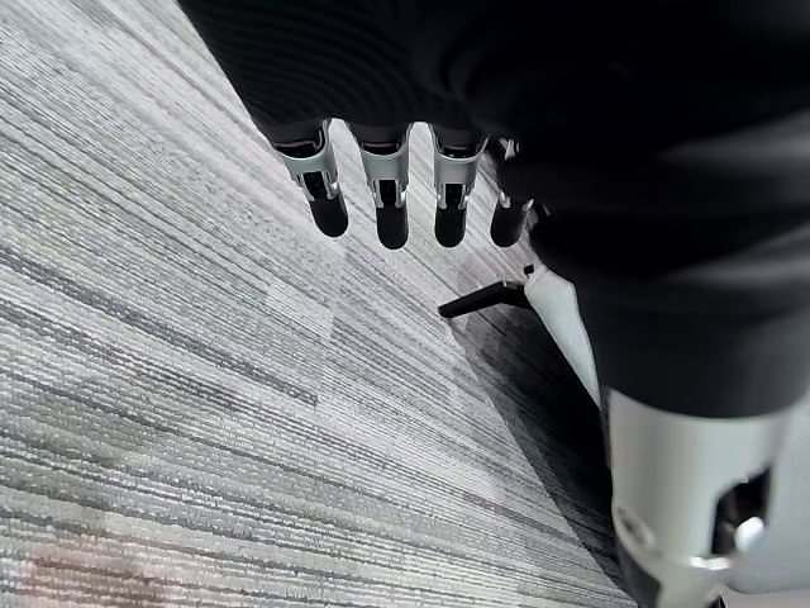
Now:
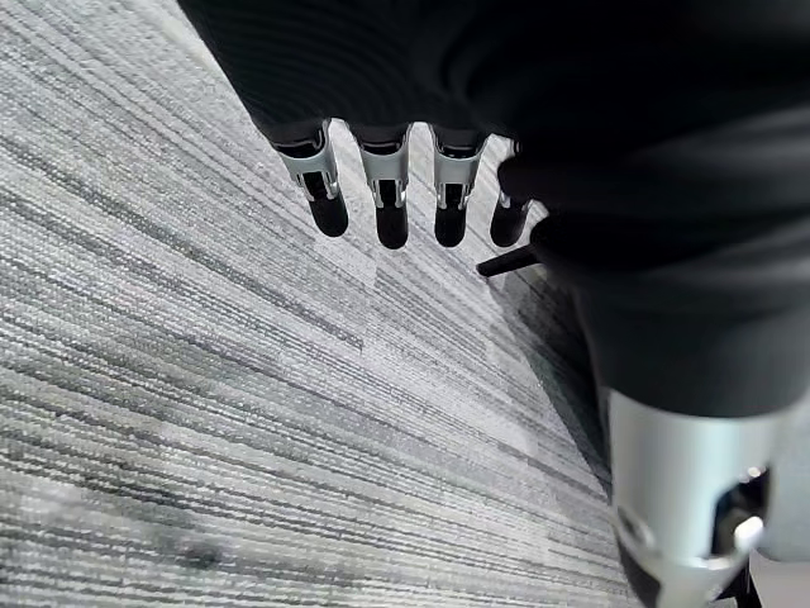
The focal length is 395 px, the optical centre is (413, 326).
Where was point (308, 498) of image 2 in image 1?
[251, 580]
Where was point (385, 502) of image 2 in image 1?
[339, 574]
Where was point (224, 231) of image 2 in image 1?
[166, 291]
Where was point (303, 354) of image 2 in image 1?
[249, 416]
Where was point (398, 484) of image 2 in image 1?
[354, 552]
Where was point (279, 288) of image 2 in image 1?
[225, 347]
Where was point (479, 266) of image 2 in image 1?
[440, 308]
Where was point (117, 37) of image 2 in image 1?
[59, 99]
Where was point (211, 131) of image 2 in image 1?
[158, 188]
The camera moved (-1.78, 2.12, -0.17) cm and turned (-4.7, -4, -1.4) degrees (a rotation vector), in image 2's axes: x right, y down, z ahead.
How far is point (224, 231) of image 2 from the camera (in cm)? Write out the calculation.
Same point in image 1: (166, 291)
Lens distortion: small
Corrected for the turn = (166, 291) rotated by (4.7, 4, 1.4) degrees = (202, 255)
Shift in y = 255 - 231 = 24 px
Pixels from centre = 255 - 326 = -71 px
Depth = (focal length × move down - pixels from centre × move ahead) / shift = (395 × 2.12 - (-71) × (-0.17)) / 24 = (837.4 - 12.07) / 24 = 825.33 / 24 = 34.4 cm
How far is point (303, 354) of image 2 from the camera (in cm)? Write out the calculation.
Same point in image 1: (249, 416)
Lens distortion: small
Corrected for the turn = (249, 416) rotated by (4.7, 4, 1.4) degrees = (281, 377)
Shift in y = 377 - 354 = 23 px
Pixels from centre = 377 - 326 = 51 px
Depth = (focal length × move down - pixels from centre × move ahead) / shift = (395 × 2.12 - 51 × (-0.17)) / 23 = (837.4 - (-8.67)) / 23 = 846.07 / 23 = 36.8 cm
